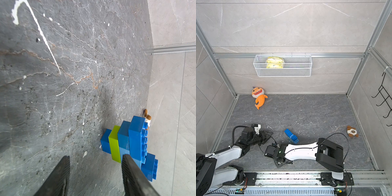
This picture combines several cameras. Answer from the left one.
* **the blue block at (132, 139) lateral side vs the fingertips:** right
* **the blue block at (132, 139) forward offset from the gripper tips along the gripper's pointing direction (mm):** 74
